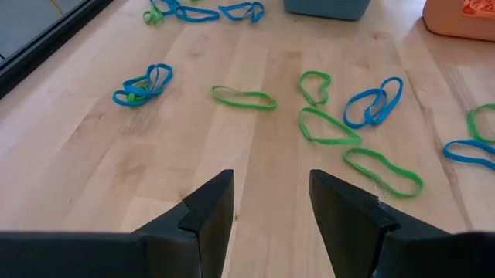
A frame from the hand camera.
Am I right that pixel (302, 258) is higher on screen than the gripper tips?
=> No
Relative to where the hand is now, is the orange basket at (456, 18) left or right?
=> Right
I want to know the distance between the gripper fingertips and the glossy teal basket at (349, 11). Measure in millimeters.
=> About 403 millimeters
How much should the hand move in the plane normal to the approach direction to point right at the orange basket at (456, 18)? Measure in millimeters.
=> 293 millimeters right, 102 millimeters up
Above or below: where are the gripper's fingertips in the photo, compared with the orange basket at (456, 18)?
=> Below
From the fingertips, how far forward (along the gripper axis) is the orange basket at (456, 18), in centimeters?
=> About 30.9 centimeters
